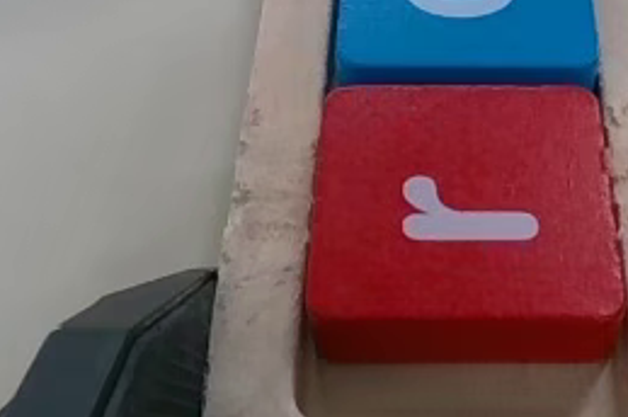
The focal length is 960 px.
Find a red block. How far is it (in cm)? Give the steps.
Location: (461, 231)
Endpoints: (311, 224), (614, 224)
Span in pixels = 614 - 311 = 303 px
True span ≈ 3.2 cm
Distance from the camera = focal length · true span / span in pixels = 960 · 3.2 / 303 = 10.1 cm
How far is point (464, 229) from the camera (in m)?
0.103
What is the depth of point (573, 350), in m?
0.099
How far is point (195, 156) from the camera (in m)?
0.121
